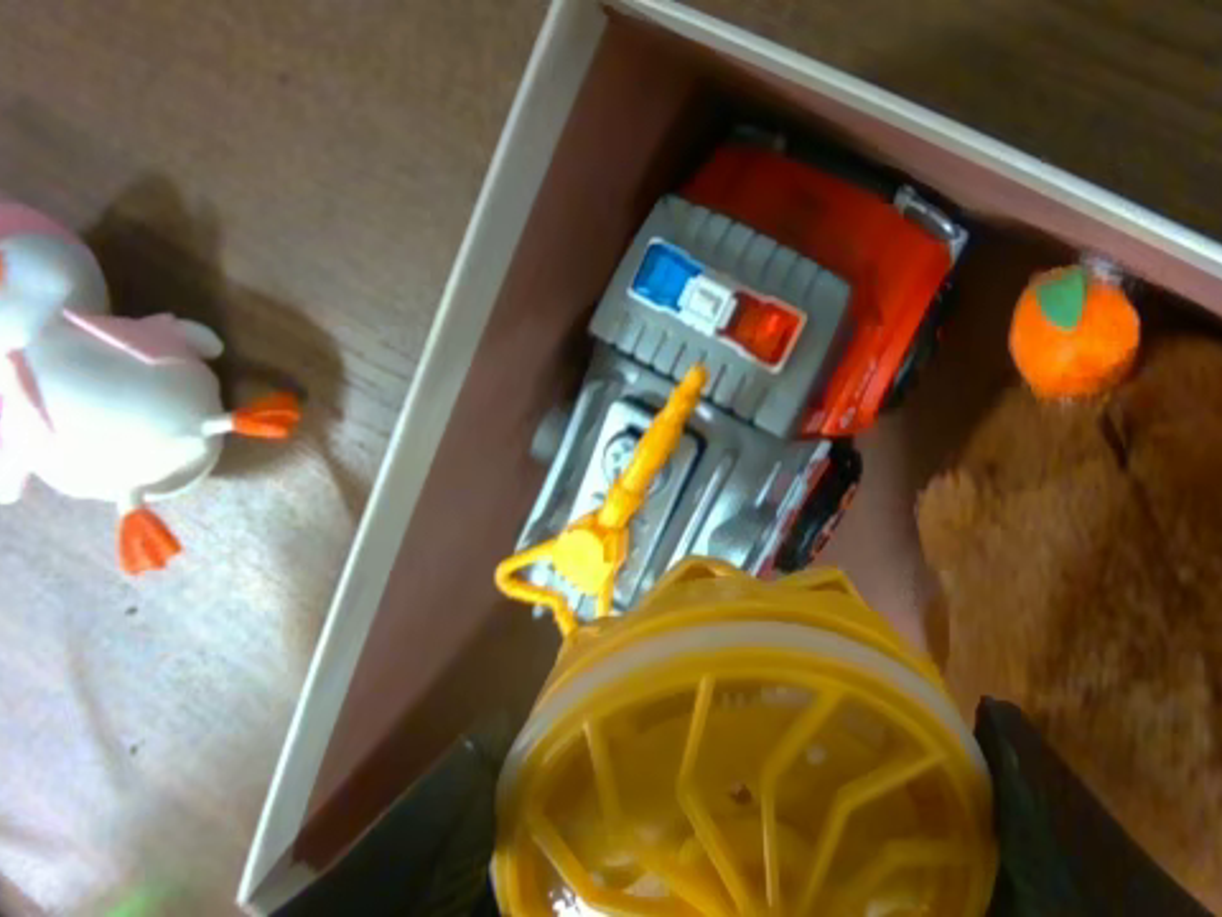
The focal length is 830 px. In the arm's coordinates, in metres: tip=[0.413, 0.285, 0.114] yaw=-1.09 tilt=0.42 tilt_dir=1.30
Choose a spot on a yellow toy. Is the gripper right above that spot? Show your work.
Yellow toy: at (747, 773)
Going straight down, the gripper lands at: (706, 758)
Offset right in the picture ≈ 0.010 m
Offset up in the picture ≈ 0.010 m
Picture right, in the arm's axes = (cos(yaw), sin(yaw)) = (cos(-1.09), sin(-1.09)) = (0.462, -0.887)
Picture up, in the arm's axes = (-sin(yaw), cos(yaw)) = (0.887, 0.462)
Move = offset right × picture right + offset up × picture up = 0.010 × (0.462, -0.887) + 0.010 × (0.887, 0.462) = (0.013, -0.004) m
Target = tip + move = (0.413, 0.285) + (0.013, -0.004) = (0.426, 0.281) m
Distance to move = √(0.013² + (-0.004)²) = 0.014 m
Lined up (within 0.02 m)? 0.014 < 0.02, so yes
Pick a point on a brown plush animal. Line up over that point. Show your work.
Brown plush animal: at (1187, 610)
Going straight down, the gripper lands at: (706, 758)
Offset right in the picture ≈ 0.057 m
Offset up in the picture ≈ 0.011 m
Picture right, in the arm's axes = (cos(yaw), sin(yaw)) = (cos(-1.09), sin(-1.09)) = (0.462, -0.887)
Picture up, in the arm's axes = (-sin(yaw), cos(yaw)) = (0.887, 0.462)
Move = offset right × picture right + offset up × picture up = 0.057 × (0.462, -0.887) + 0.011 × (0.887, 0.462) = (0.036, -0.045) m
Target = tip + move = (0.413, 0.285) + (0.036, -0.045) = (0.449, 0.240) m
Distance to move = √(0.036² + (-0.045)²) = 0.058 m
Lined up to begin with (within 0.02 m)? 0.058 ≥ 0.02, so no
